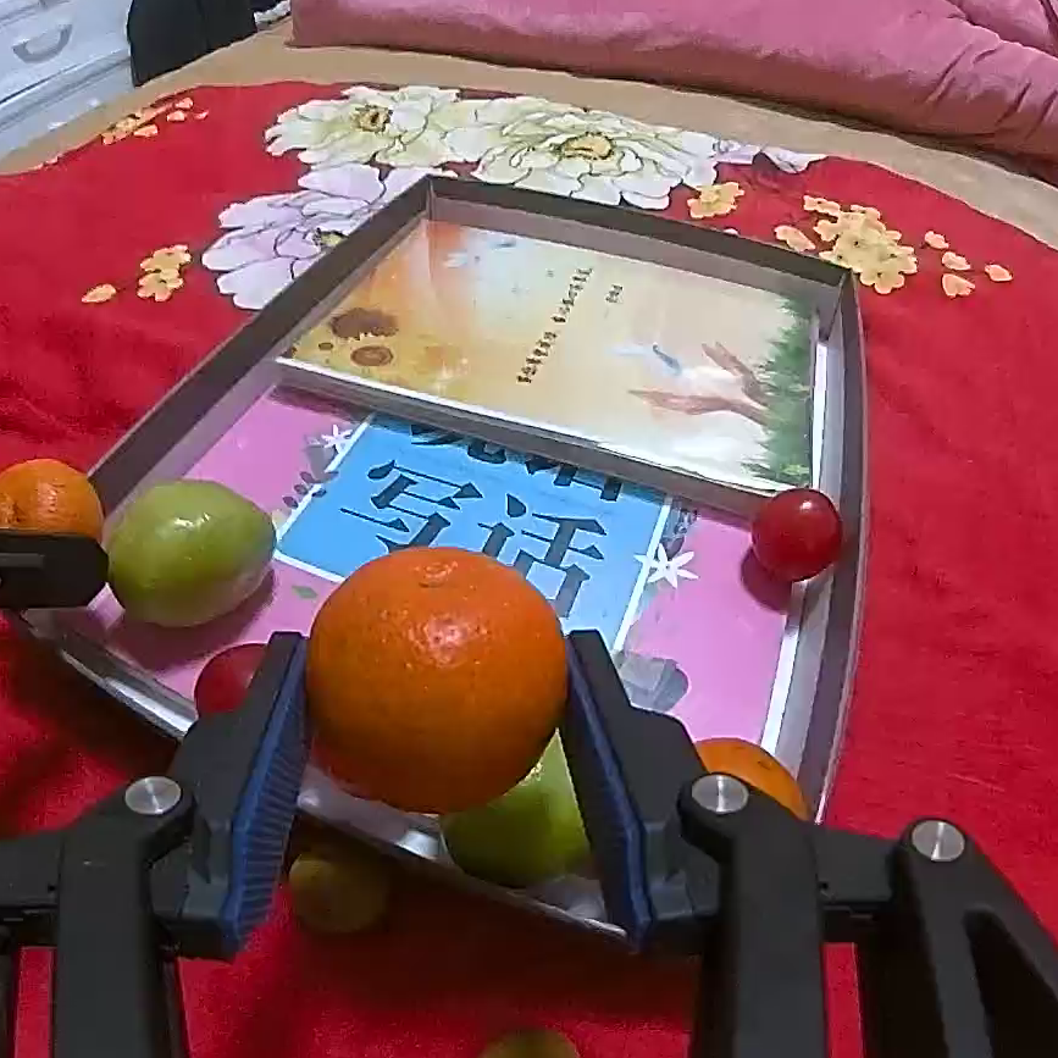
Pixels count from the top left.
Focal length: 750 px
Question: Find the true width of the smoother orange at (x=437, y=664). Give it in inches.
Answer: 1.5

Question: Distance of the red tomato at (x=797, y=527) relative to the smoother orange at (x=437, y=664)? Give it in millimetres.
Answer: 156

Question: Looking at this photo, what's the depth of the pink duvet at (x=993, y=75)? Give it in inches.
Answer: 18.9

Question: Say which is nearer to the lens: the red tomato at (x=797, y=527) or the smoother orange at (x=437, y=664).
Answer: smoother orange

